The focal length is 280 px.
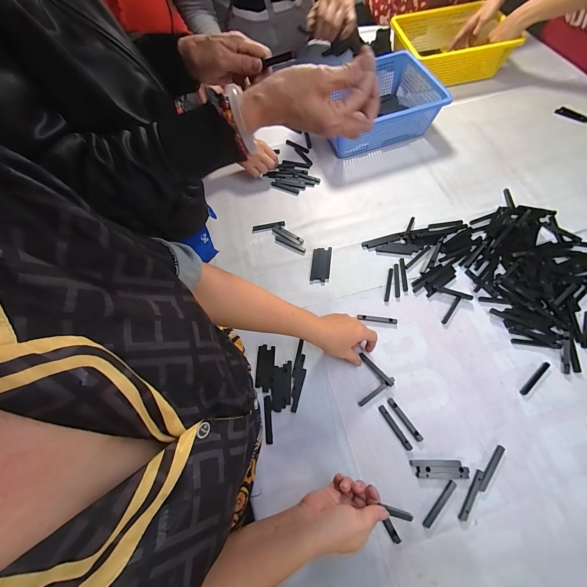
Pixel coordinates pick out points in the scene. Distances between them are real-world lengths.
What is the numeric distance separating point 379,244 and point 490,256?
224mm

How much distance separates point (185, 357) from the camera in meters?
0.240

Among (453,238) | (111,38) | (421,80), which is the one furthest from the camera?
(421,80)

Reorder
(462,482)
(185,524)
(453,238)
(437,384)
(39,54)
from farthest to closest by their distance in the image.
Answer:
(453,238) > (437,384) > (462,482) > (39,54) > (185,524)

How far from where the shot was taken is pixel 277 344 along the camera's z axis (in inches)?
20.83

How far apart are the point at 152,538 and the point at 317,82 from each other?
1.275ft

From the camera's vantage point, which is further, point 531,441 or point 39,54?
point 531,441

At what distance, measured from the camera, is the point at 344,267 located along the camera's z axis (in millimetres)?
602

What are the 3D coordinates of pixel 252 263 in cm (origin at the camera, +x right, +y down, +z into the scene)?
(-9.2, -6.8, 62.0)

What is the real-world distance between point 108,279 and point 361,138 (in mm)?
697

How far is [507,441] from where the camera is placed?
445 millimetres

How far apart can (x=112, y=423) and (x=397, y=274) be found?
53.8cm

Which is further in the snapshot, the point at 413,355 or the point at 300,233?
the point at 300,233

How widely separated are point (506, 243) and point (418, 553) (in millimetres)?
581

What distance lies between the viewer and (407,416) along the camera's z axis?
1.537ft

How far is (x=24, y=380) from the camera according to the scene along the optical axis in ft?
0.485

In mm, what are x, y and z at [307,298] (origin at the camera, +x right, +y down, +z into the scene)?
(30, 10, 575)

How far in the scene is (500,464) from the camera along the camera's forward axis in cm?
43.2

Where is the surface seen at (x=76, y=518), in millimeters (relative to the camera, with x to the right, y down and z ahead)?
(-124, 128, 157)

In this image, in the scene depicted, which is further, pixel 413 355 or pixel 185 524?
pixel 413 355

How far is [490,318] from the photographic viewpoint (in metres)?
0.531

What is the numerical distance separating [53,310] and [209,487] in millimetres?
171

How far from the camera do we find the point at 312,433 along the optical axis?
46.8 cm
